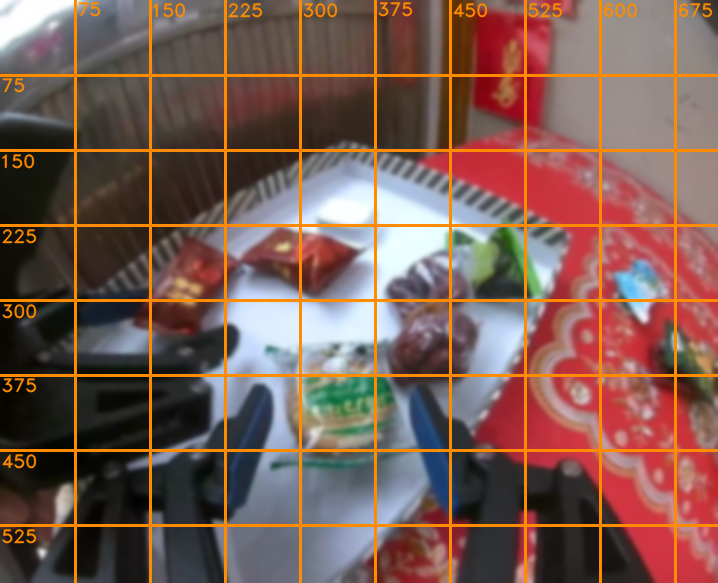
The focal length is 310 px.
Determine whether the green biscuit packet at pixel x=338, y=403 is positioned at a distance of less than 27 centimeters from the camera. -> Yes.
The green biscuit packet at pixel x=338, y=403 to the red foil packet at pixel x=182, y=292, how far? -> 12.2 centimeters.
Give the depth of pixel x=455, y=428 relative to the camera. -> 8.8 centimeters.
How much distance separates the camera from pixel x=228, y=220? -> 22.7 centimeters.
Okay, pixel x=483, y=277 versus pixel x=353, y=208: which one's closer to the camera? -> Pixel x=483, y=277.
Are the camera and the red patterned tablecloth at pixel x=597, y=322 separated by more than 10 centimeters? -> Yes.
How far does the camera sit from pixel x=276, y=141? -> 42.2 centimeters.
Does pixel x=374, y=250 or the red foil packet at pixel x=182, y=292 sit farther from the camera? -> Pixel x=374, y=250.
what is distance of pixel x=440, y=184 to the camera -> 24.0 centimeters.
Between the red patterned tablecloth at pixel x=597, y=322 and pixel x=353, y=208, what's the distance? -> 20.6 centimeters.
